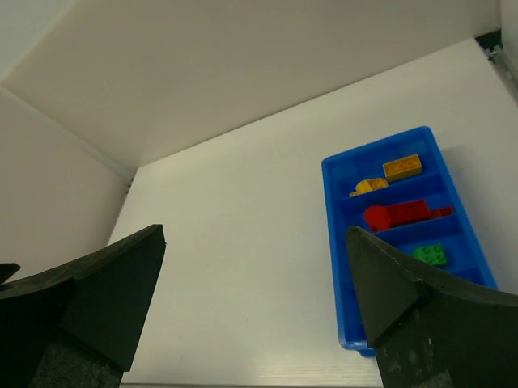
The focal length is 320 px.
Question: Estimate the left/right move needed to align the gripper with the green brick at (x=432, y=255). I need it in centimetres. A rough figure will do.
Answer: Right by 26 centimetres.

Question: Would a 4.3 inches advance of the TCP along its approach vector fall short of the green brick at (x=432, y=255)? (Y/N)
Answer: Y.

